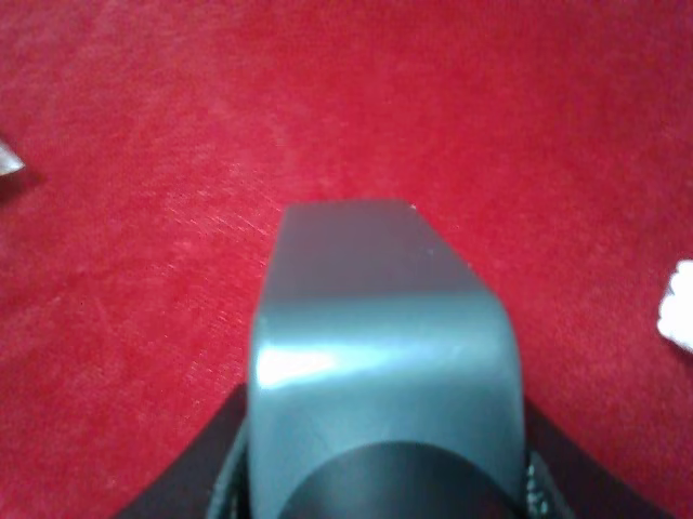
Between pixel 145,57 and pixel 313,328, the lens is nearest to pixel 313,328.
Pixel 4,493 lies at roughly 13.6 in from the camera.
Measured in 3D, the distance from pixel 88,328 to pixel 468,221 is 7.7 in.
Relative to the camera, pixel 88,328 sits at a depth of 13.1 in.
Pixel 65,217 lies at roughly 12.7 in from the camera.
Measured from the camera, pixel 602,78 is 12.4 in away.
In this image, the depth of pixel 468,221 is roughly 12.8 in.
